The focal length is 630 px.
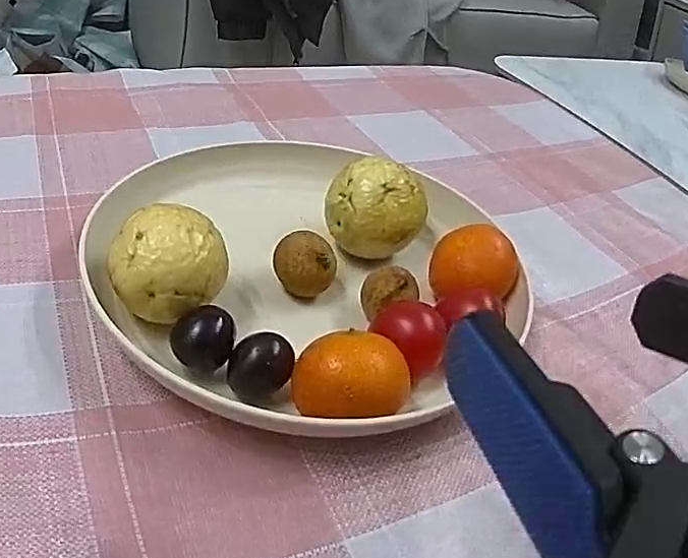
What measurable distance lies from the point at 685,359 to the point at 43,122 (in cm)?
39.0

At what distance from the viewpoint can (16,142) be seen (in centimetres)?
34.6

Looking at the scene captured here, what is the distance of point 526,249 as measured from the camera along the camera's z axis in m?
0.351

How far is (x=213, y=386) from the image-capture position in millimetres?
227

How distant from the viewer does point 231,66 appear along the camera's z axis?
1.095 metres

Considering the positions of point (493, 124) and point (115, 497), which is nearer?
point (115, 497)

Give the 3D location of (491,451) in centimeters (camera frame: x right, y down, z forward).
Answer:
(2.7, 3.1, 10.6)

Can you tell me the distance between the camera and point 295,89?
1.596ft

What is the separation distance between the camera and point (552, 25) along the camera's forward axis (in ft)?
4.802

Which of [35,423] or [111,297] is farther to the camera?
[111,297]

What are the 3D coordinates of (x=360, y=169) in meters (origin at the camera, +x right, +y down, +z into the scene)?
(0.008, -0.051, 0.290)

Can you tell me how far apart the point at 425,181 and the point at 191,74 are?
24.7 cm

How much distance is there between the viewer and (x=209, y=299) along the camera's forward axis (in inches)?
9.28

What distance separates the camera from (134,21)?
4.940 ft

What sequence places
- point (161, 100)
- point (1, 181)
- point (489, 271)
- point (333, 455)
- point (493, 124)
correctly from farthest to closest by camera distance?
point (493, 124) → point (161, 100) → point (1, 181) → point (489, 271) → point (333, 455)

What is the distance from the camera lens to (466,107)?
51.7cm

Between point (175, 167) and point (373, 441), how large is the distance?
0.176 meters

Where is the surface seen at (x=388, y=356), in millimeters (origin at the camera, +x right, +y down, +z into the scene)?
(15, 26, 211)

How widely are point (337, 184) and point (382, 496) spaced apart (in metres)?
0.146

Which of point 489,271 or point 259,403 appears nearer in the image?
point 259,403

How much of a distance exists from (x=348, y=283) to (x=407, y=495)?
0.377ft

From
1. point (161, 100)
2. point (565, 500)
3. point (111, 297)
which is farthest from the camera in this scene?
point (161, 100)

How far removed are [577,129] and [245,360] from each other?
41.9 cm
